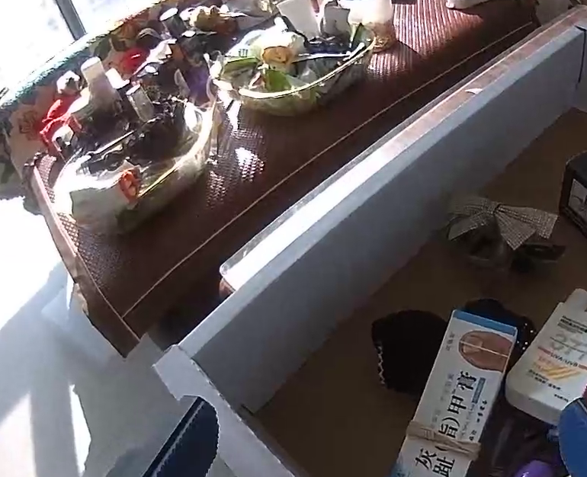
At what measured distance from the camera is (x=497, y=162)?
0.380m

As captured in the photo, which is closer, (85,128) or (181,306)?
(181,306)

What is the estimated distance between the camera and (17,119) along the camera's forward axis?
92.7 centimetres

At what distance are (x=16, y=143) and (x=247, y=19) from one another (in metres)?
0.593

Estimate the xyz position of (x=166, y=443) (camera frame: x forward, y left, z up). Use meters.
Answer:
(0.089, 0.028, -0.042)

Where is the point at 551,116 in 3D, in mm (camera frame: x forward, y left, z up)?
(412, -255, 129)

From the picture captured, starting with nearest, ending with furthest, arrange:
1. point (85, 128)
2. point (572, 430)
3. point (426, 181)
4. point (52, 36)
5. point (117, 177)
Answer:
point (572, 430), point (426, 181), point (117, 177), point (85, 128), point (52, 36)

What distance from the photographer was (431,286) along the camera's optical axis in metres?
0.341

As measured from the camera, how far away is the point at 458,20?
0.772 m

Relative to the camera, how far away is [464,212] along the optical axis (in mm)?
328

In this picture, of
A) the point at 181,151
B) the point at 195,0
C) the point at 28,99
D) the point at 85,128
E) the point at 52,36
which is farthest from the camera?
the point at 52,36

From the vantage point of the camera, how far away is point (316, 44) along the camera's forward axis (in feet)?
2.290

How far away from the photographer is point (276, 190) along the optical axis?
23.29 inches

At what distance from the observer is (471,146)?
0.339 meters

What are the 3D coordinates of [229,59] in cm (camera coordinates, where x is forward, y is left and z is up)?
(68.1, 10.5, 27.2)

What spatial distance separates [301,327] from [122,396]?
1.073 meters

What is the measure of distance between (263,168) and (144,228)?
179mm

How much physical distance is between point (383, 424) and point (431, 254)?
14.1cm

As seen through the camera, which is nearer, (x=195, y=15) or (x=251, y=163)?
(x=251, y=163)

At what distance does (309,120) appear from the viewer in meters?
0.660

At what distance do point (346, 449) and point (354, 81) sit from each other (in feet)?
1.764

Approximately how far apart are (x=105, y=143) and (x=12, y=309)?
130.6 centimetres

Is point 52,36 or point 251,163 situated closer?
point 251,163
